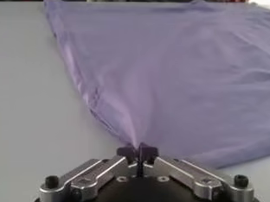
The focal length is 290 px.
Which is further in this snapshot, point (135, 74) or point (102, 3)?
point (102, 3)

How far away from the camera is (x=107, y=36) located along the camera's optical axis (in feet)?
1.420

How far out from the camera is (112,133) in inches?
10.18

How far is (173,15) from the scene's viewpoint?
55.9 centimetres

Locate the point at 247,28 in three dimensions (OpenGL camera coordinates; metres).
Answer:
(0.214, 0.140, -0.549)

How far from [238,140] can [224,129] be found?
0.058ft

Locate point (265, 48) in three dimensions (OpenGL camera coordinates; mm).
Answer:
(214, 88, -475)

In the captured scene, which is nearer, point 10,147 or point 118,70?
point 10,147

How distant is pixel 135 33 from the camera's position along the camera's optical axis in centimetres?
45.3

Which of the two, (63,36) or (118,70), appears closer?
(118,70)

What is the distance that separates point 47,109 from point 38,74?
6.6cm

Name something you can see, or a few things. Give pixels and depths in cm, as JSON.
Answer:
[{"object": "fabric", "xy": [215, 66], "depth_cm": 39.7}]

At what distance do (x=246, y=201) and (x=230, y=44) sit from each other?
1.159 ft

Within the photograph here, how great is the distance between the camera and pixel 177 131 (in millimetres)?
274

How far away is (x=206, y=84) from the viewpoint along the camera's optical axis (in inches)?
13.94

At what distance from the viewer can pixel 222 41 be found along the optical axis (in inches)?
18.64

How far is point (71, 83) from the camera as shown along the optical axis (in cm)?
31.8

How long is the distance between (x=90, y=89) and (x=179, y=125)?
0.329 feet
